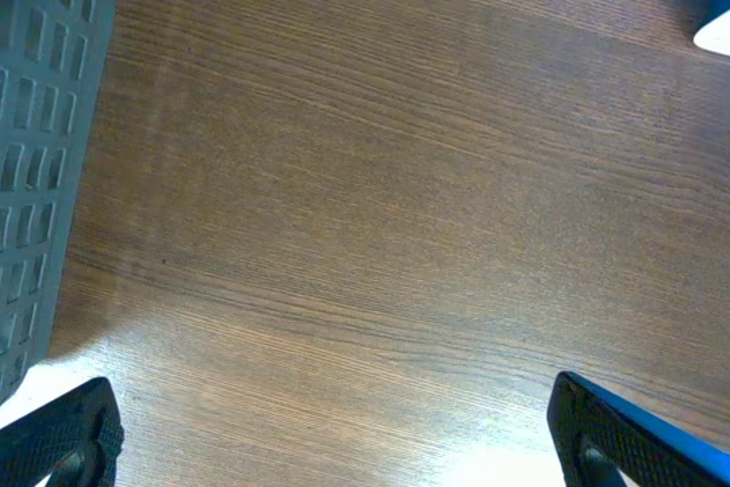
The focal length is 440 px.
Q1. How far must the end effector travel sideways and vertically to aim directly at the grey basket near (3, 56) in cm? No need to be exact.
A1. Left 17 centimetres, up 6 centimetres

Q2. depth from camera for the grey basket near (3, 56)
Give it in cm. No need to be exact.
A2. 22 centimetres

